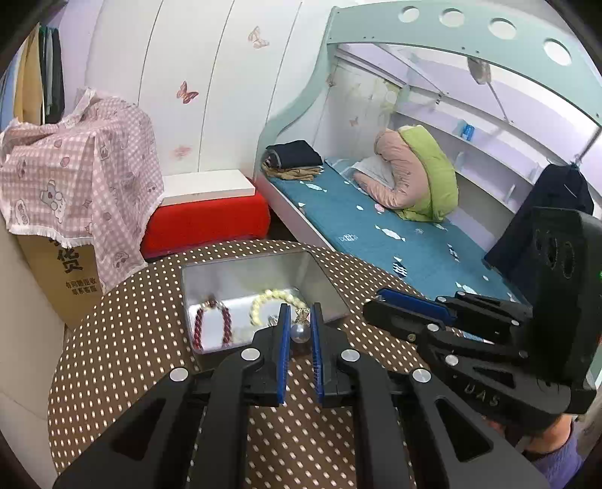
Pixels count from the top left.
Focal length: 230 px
What's the range from the camera to the grey tin at (x=323, y=280) in m?
=> 0.25 m
depth check: the dotted counter at (x=124, y=338) vs point (x=314, y=140), which is farther
=> point (x=314, y=140)
I need to know if point (x=493, y=299) is closer than 0.3 m to the camera. Write 1 for yes and 0 for no.
=> 1
